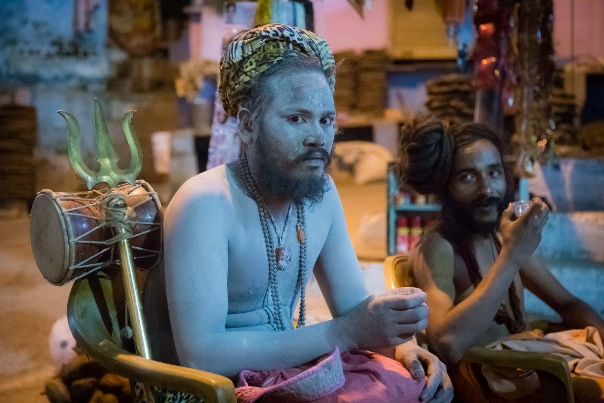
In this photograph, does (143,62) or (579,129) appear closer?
(579,129)

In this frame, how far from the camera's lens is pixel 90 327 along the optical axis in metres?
2.03

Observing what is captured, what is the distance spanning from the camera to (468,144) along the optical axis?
2736 millimetres

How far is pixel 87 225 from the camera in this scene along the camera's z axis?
1926 mm

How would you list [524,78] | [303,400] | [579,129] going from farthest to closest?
[579,129] > [524,78] > [303,400]

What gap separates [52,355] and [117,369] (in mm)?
2321

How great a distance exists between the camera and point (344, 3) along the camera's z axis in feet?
36.2

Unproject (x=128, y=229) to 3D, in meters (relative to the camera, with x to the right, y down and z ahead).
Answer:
(-0.54, 0.09, 1.94)

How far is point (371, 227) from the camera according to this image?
20.1 ft

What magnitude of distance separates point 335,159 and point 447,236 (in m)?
7.89

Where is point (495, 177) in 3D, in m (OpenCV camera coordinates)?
(0.84, -0.10, 2.70)

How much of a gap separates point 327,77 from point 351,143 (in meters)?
8.81

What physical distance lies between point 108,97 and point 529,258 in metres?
10.4

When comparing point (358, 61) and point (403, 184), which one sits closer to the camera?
point (403, 184)

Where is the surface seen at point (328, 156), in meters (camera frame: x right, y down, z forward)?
(0.09, -0.14, 2.02)

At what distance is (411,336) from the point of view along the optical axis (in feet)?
6.10

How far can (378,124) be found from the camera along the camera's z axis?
10.9 meters

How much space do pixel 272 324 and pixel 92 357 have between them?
568mm

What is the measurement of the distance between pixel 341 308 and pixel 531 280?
1.25 m

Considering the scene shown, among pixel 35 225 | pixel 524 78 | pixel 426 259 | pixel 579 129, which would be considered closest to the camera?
pixel 35 225

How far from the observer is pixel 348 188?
1011 cm

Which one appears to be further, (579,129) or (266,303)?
(579,129)

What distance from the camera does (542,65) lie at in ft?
16.6
